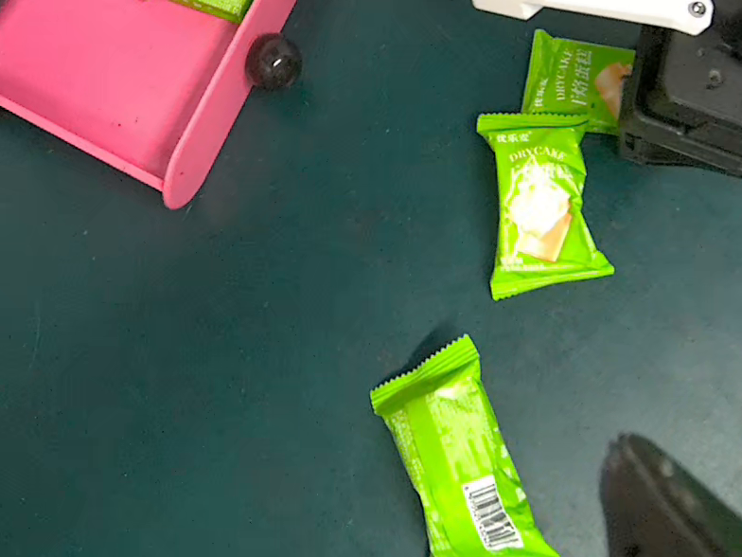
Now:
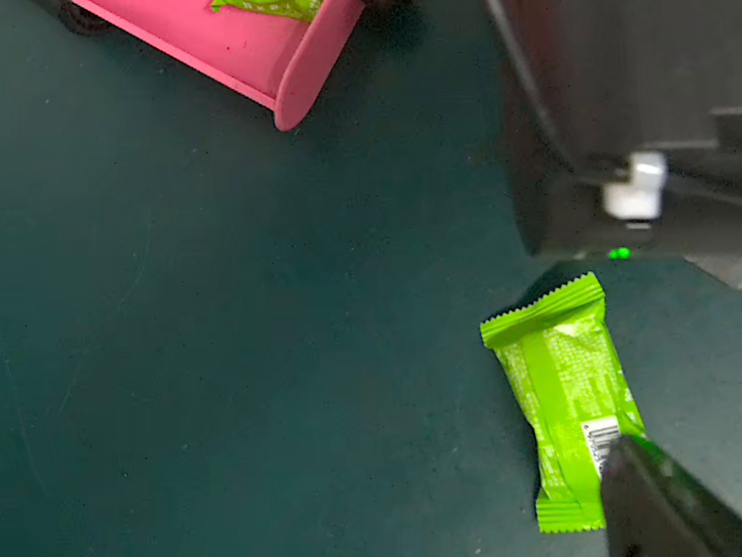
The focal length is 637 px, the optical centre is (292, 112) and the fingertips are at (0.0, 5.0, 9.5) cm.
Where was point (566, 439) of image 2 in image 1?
[449, 502]
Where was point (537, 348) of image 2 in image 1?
[420, 413]
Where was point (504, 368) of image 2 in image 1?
[393, 435]
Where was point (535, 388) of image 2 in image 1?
[420, 454]
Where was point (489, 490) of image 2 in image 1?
out of view
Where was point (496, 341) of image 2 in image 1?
[384, 408]
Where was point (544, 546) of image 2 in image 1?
out of view
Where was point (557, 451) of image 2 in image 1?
[442, 515]
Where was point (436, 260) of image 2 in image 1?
[326, 331]
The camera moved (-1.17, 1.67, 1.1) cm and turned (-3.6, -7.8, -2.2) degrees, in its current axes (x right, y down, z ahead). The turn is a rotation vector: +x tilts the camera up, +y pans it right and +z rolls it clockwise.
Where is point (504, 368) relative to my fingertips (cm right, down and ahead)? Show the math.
In image 1: (393, 435)
Lens distortion: small
Without the rotation = (393, 435) rotated by (3.6, 7.8, 2.2) degrees = (468, 400)
Parallax in x = 468 - 504 = -36 px
Pixels from centre = 468 - 292 = 176 px
Depth = (focal length × move right - pixels from centre × move ahead) / parallax = (637 × (-1.17) - 176 × 1.1) / (-36) = (-745.29 - 193.6) / (-36) = -938.89 / (-36) = 26.1 cm
Right of the camera ≈ 8.7 cm
Down from the camera ≈ 9.8 cm
Offset = (right, down, depth) - fingertips = (8.7, 9.8, 26.1) - (0.0, 5.0, 9.5) = (8.7, 4.8, 16.6) cm
Would closing now pinch that exact spot? no
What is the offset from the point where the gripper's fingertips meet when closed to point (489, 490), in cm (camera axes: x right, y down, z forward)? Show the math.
In image 1: out of view, so can't triangulate
Depth by eye ≈ 26.7 cm
Right of the camera ≈ 8.3 cm
Down from the camera ≈ 14.9 cm
Offset = (right, down, depth) - fingertips = (8.3, 14.9, 26.7) - (0.0, 5.0, 9.5) = (8.3, 9.9, 17.2) cm
Would closing now pinch that exact spot? no
